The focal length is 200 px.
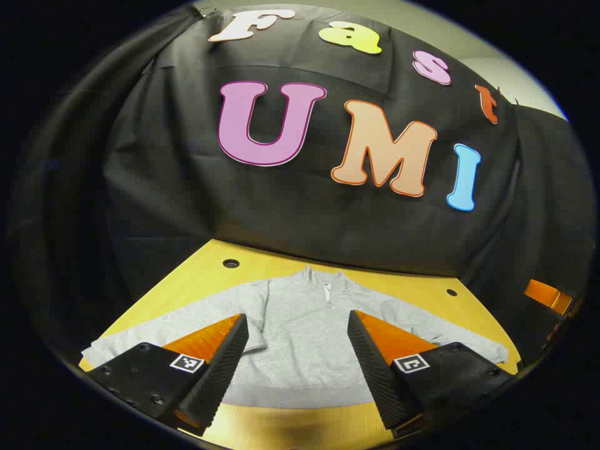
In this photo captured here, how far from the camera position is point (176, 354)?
0.065 m

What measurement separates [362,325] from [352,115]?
0.572 meters

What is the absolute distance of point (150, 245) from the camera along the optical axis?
58.3 centimetres

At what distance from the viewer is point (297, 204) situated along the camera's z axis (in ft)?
1.969

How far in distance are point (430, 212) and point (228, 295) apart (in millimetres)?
666

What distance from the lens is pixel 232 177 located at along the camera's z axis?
1.906 feet

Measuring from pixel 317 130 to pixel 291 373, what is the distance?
0.643 meters

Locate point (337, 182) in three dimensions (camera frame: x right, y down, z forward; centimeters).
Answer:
(11.0, -14.2, 56.3)

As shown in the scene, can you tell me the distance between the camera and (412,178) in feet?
1.772

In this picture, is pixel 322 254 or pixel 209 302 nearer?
pixel 209 302

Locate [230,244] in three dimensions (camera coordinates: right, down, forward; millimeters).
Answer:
(-249, 77, 687)

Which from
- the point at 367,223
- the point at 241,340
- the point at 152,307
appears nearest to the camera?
the point at 241,340

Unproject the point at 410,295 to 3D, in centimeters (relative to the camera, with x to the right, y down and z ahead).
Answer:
(34.8, 25.2, 52.5)

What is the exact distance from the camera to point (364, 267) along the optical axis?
0.665 m

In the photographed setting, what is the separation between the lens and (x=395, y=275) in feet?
2.107

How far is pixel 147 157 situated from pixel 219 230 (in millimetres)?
402

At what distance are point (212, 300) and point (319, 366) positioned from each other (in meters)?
0.283

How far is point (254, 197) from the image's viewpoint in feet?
1.979

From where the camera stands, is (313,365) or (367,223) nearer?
(313,365)

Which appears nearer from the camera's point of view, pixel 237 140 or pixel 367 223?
pixel 237 140

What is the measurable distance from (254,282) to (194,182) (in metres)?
0.417

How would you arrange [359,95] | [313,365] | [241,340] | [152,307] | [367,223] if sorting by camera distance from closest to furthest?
1. [241,340]
2. [313,365]
3. [152,307]
4. [359,95]
5. [367,223]

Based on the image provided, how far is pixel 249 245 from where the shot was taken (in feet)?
2.245
